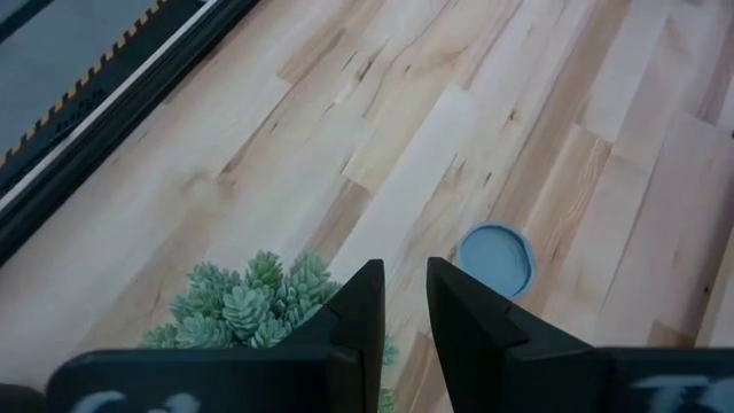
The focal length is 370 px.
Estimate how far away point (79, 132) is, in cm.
32.8
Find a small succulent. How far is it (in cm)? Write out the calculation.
Position in the image: (247, 303)
Endpoints: (229, 324), (261, 292)
Apparent size = √((261 - 229)² + (324 - 292)²) = 45 px
Physical size ≈ 2.1 cm
Depth = focal length · physical size / apparent size = 370 · 2.1 / 45 = 17.3 cm
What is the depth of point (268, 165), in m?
0.346
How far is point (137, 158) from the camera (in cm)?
34.1
